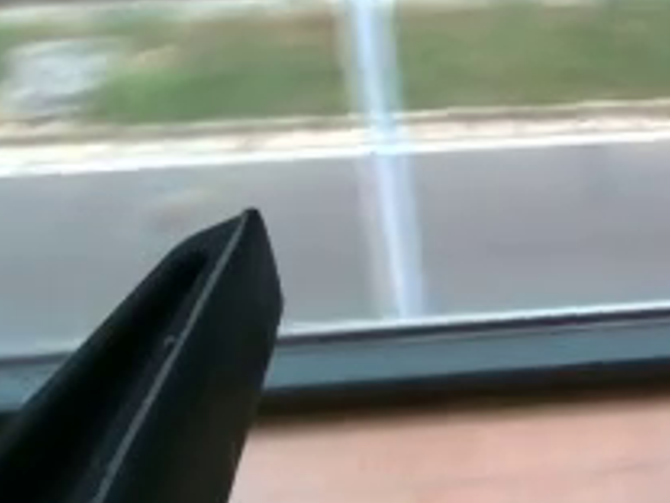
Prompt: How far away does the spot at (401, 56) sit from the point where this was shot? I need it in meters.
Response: I'd say 1.22 meters.

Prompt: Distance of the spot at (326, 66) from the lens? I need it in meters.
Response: It's about 1.24 meters away.

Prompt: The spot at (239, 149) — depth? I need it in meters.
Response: Looks like 1.30 meters.

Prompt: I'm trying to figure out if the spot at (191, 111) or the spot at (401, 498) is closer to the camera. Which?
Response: Pretty sure it's the spot at (401, 498).

